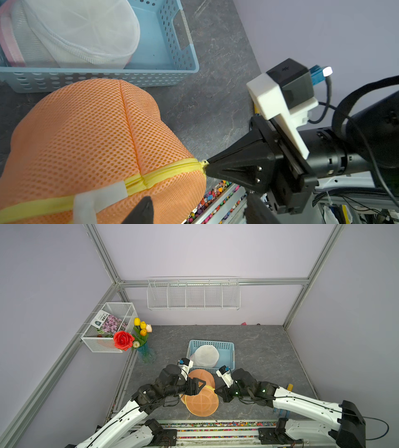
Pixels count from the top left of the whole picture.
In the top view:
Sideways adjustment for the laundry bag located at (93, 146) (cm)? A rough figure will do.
Roughly 8cm left.
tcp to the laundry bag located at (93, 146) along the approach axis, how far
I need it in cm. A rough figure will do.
Approximately 4cm.
